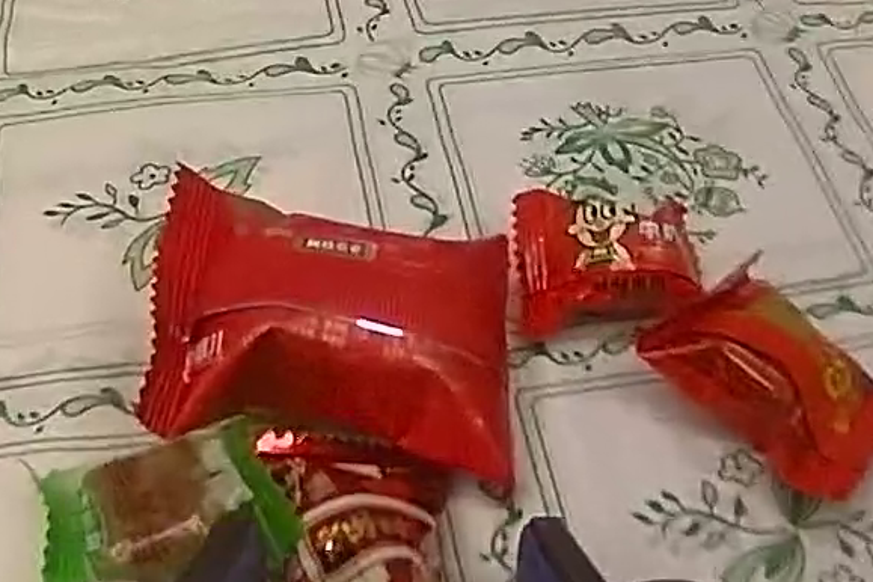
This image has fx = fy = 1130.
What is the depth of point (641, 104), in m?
0.257
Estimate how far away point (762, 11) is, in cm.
28.1
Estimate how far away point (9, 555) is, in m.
0.178
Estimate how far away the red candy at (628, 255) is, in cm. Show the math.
True span ≈ 3.3 cm
Edge pixels: (518, 265), (693, 250)
Apparent span = √((693 - 518)² + (265 - 250)²) = 176 px
Distance from the camera = focal length · true span / apparent span = 1130 · 3.3 / 176 = 21.2 cm
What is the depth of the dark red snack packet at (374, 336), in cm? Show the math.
True span ≈ 6.0 cm
Edge pixels: (154, 299), (505, 358)
Apparent span = √((505 - 154)² + (358 - 299)²) = 356 px
Distance from the camera = focal length · true span / apparent span = 1130 · 6.0 / 356 = 19.0 cm
